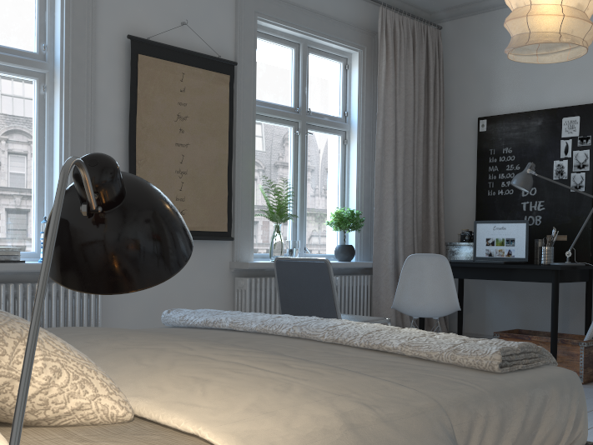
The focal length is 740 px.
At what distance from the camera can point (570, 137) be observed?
5.34 m

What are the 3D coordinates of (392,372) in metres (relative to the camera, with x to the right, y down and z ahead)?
(0.24, 0.37, 1.80)

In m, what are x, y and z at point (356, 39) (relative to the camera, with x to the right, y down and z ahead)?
(0.45, -1.38, 5.65)

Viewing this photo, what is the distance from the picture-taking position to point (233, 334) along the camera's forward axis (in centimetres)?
240

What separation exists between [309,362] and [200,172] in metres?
3.01

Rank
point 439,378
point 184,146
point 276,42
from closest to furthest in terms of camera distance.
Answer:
point 439,378
point 184,146
point 276,42

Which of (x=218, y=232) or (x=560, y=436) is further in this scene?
(x=218, y=232)

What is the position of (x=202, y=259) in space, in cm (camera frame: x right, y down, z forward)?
(-58, 23, 461)

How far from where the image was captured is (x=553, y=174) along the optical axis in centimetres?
542

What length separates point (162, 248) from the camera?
0.74m

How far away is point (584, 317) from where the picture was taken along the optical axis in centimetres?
526

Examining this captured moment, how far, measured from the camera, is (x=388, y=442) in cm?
134

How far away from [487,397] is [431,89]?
4.55 meters

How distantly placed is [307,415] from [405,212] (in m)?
4.48

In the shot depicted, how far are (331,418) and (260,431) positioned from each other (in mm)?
155

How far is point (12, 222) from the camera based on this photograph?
390 cm

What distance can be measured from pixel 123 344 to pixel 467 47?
498 centimetres

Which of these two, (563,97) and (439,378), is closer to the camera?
(439,378)

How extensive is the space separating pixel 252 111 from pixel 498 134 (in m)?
2.05

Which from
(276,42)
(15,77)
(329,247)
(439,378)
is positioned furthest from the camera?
(329,247)

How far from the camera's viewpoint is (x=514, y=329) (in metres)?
5.26

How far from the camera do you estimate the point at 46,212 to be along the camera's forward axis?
398 cm

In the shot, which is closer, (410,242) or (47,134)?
(47,134)
